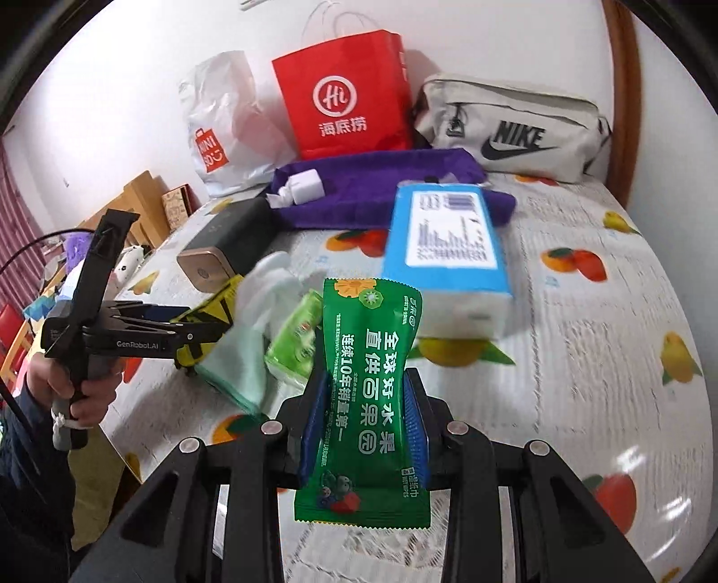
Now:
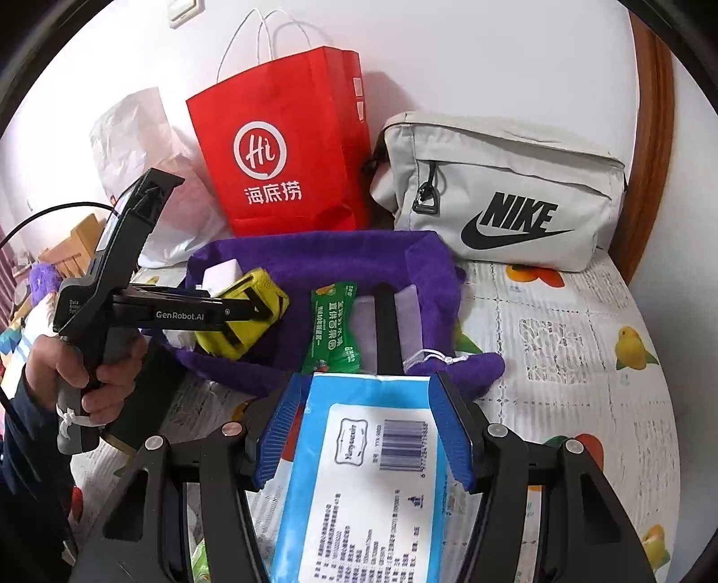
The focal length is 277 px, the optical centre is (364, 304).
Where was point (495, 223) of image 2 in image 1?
[502, 141]
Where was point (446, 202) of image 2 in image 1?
[469, 129]
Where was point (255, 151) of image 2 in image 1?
[331, 96]
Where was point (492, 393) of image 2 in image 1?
[512, 224]
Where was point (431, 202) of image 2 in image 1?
[459, 129]
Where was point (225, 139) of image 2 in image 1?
[305, 88]
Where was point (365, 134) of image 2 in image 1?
[408, 90]
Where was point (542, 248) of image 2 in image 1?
[539, 159]
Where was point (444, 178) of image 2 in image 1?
[466, 114]
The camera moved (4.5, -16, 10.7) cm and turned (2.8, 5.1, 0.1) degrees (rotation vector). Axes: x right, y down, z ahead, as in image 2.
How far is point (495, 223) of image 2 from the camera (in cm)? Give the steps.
Match in image 1: (502, 141)
Lens distortion: too large to triangulate
Depth by eye ≈ 28.2 cm
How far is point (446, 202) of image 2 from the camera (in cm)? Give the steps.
Match in image 1: (469, 129)
Lens distortion: too large to triangulate
Depth by eye ≈ 29.2 cm
